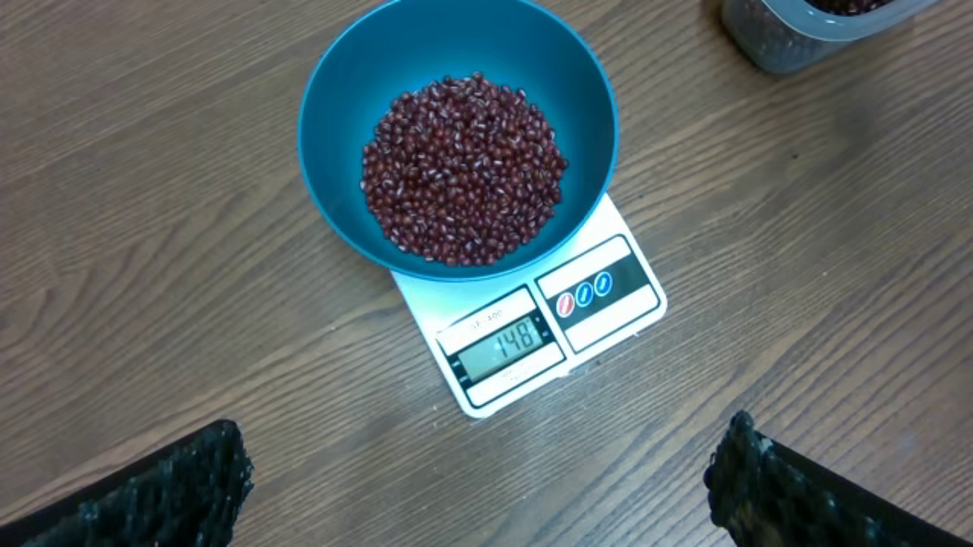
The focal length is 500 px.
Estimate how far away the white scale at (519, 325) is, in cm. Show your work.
Actual size ≈ 15.2 cm
Edges: (432, 348), (637, 246)
Size in pixels = √((637 − 432)² + (348 − 246)²) = 229 px
Depth = focal length × actual size ÷ size in pixels = 500 × 15.2 ÷ 229 = 33.2 cm
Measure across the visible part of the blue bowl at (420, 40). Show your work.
Actual size ≈ 16.7 cm
Edges: (298, 140), (618, 140)
Size in pixels = 618 − 298 = 320 px
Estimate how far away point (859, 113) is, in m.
0.37
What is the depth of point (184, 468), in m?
0.08
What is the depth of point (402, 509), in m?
0.31
